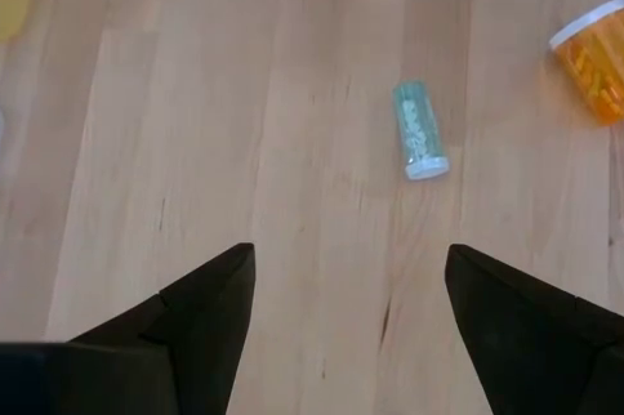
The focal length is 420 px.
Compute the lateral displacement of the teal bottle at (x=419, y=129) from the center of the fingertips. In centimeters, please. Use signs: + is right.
+6.0
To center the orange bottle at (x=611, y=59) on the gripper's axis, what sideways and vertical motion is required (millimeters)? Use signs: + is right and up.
(+172, +49)
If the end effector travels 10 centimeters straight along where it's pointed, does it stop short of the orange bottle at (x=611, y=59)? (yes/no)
Yes.
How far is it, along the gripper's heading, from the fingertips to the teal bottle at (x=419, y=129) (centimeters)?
17.9
